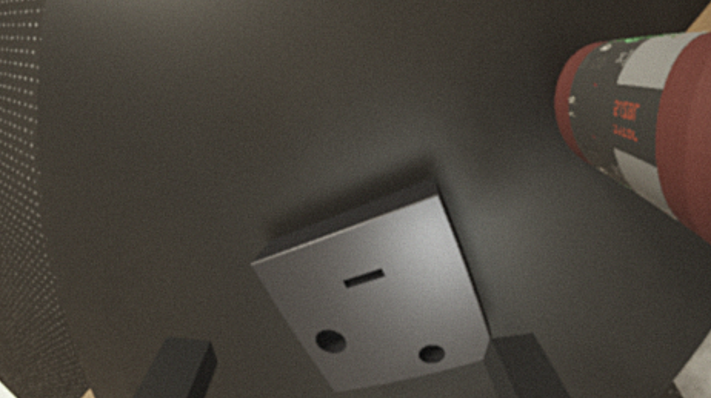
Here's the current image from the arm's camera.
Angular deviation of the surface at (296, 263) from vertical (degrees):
90
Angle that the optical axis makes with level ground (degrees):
69
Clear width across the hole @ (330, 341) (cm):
1.5
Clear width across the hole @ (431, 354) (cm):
1.3
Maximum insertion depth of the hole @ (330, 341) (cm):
1.2
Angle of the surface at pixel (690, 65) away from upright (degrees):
0
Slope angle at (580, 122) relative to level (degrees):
90
